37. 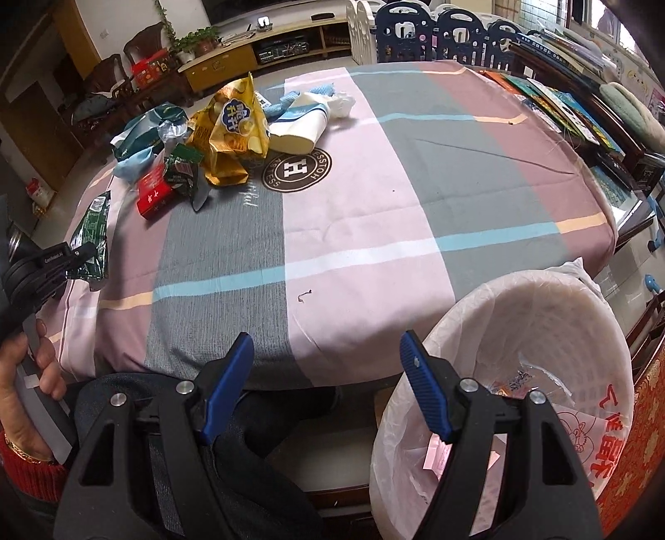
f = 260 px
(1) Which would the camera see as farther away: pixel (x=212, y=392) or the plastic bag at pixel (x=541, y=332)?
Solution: plastic bag at pixel (x=541, y=332)
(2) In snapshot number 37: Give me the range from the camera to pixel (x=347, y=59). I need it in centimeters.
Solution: 164
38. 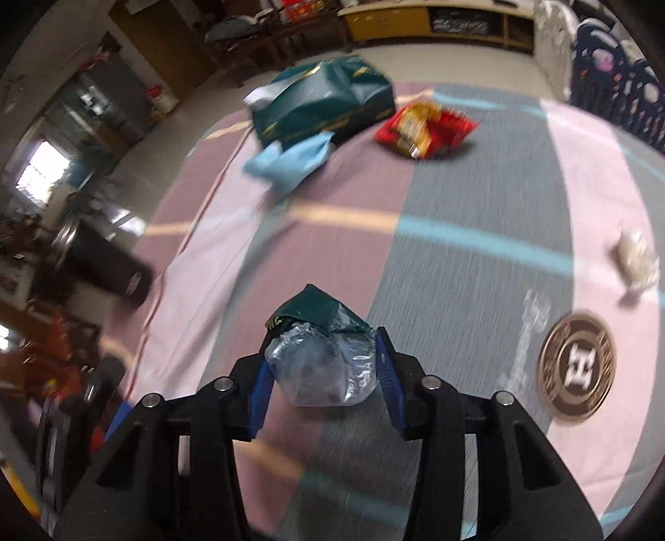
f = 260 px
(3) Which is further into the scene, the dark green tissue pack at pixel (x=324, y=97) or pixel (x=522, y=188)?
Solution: dark green tissue pack at pixel (x=324, y=97)
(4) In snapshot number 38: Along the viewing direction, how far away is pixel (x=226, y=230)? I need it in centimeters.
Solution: 26
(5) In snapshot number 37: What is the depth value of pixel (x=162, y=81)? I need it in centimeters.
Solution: 138
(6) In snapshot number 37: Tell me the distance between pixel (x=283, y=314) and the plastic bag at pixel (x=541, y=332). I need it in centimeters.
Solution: 26
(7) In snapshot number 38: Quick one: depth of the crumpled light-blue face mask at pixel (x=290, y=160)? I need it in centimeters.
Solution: 19
